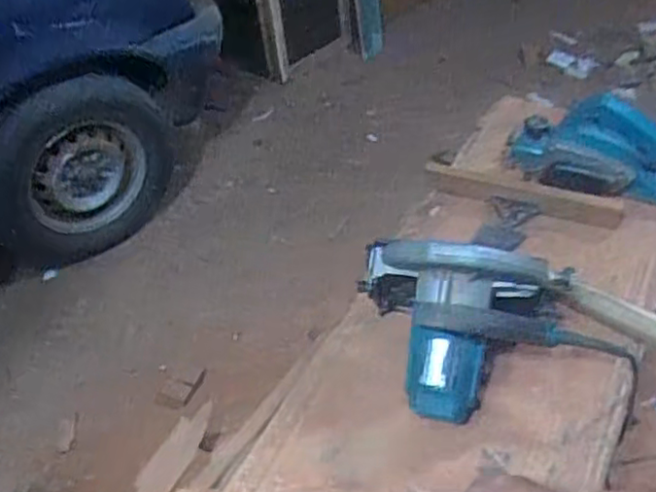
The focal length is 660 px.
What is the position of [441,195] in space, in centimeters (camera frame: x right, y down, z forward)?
(20.3, -8.9, 117.4)

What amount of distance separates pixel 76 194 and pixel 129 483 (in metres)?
0.949

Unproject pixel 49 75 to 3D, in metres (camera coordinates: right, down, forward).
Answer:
(-0.821, -0.502, 1.971)

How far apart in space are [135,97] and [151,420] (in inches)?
39.69

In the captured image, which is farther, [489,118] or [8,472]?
[8,472]

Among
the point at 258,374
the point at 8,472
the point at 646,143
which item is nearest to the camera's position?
the point at 646,143

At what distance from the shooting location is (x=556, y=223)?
1.094m

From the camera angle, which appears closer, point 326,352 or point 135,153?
point 326,352

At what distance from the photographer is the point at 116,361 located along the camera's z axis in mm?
1982

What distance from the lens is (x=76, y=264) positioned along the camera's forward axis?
2279 mm

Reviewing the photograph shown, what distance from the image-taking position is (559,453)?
83.3cm

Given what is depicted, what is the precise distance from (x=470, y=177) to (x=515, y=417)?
45.1 cm

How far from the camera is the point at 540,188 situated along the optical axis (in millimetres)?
1125

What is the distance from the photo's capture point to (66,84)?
2.035m

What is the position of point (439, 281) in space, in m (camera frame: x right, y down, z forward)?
(0.140, 0.044, 0.827)

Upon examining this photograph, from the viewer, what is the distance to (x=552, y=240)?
1086mm

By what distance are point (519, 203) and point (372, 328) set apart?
348mm

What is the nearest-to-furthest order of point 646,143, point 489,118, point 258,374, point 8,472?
point 646,143 → point 489,118 → point 8,472 → point 258,374

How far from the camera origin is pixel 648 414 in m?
1.616

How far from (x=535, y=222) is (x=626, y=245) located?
0.147 m

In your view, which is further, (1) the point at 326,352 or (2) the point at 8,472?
(2) the point at 8,472

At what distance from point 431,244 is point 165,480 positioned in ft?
1.964

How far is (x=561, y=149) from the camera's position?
1.129m
